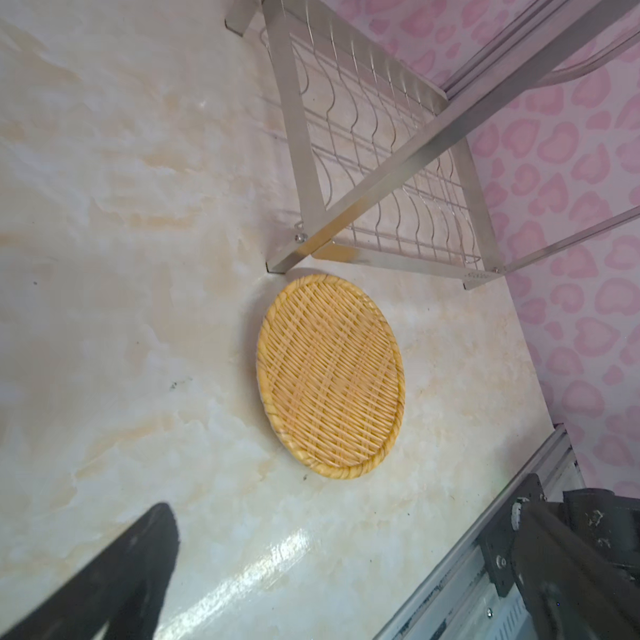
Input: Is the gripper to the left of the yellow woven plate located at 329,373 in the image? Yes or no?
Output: No
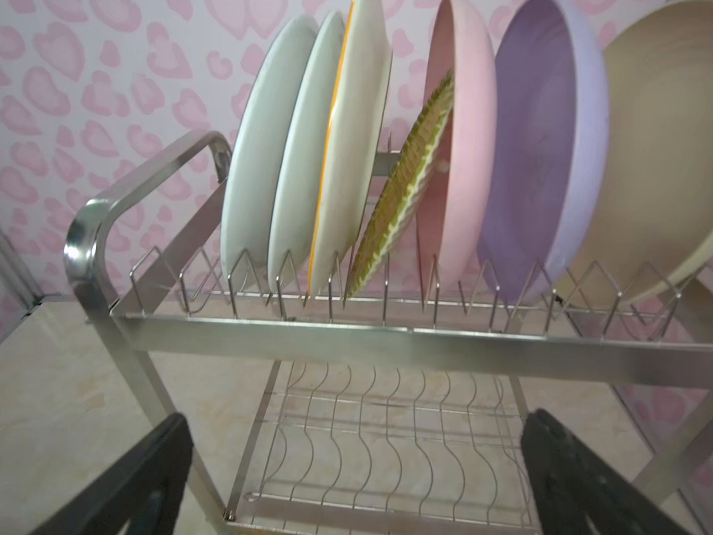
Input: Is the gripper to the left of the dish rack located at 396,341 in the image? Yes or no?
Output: Yes
